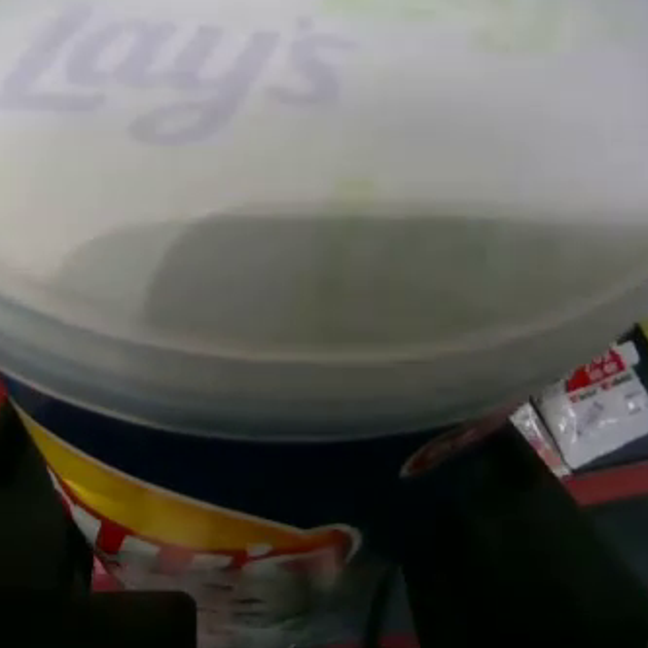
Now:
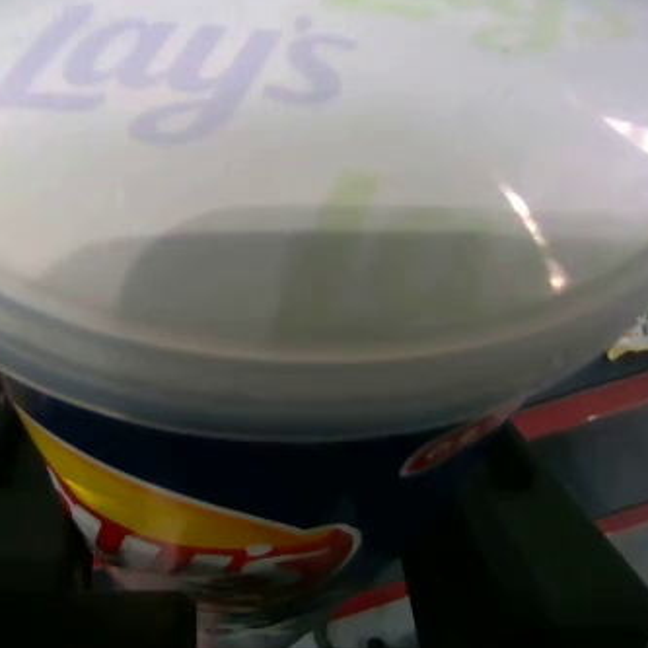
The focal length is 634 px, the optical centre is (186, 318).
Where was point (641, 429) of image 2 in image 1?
out of view
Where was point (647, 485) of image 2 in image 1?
out of view
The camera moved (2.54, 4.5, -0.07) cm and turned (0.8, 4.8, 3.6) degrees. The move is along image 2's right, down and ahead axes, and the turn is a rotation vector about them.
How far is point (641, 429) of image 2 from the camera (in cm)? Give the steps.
In image 1: out of view, so can't triangulate
Estimated depth ≈ 115.3 cm
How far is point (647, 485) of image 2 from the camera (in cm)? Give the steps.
In image 1: out of view, so can't triangulate
Estimated depth ≈ 109.8 cm
